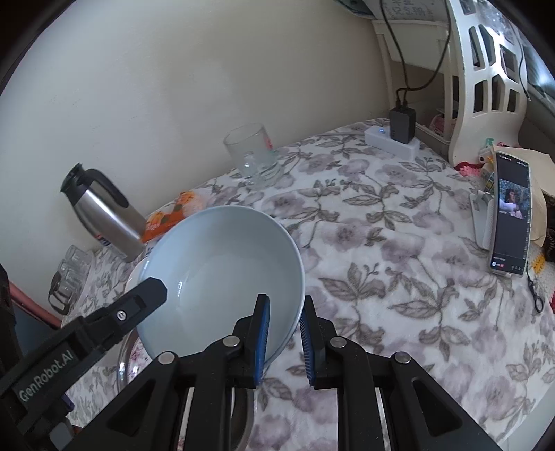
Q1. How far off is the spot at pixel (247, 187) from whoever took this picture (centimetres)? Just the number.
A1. 43.6

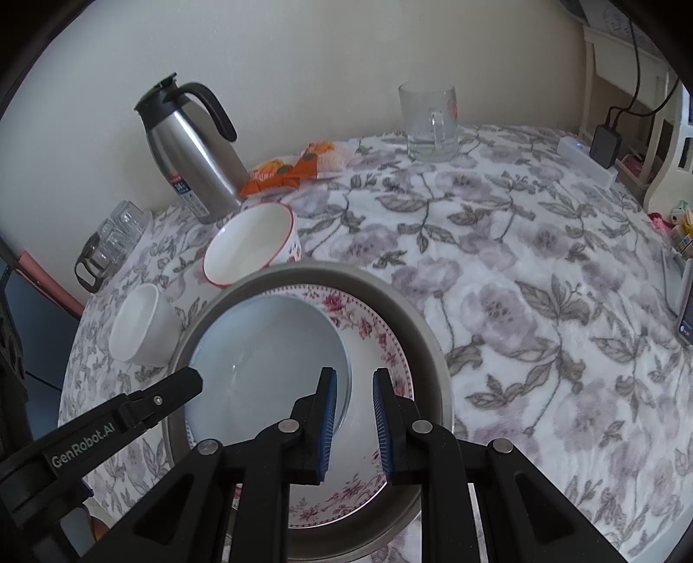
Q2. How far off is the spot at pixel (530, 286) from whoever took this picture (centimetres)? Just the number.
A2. 21.5

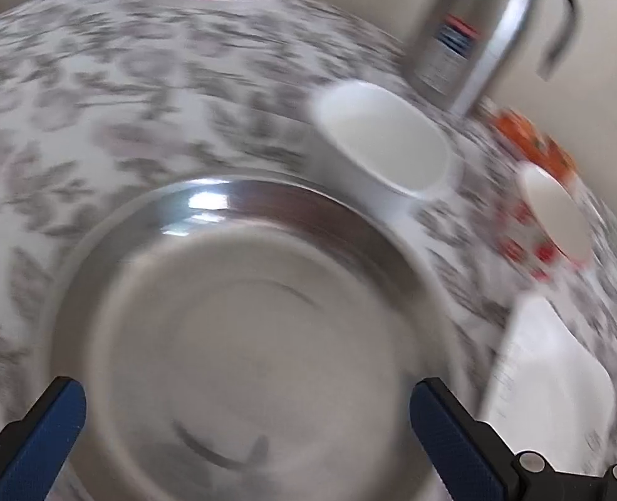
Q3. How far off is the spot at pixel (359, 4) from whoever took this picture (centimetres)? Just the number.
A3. 54.9

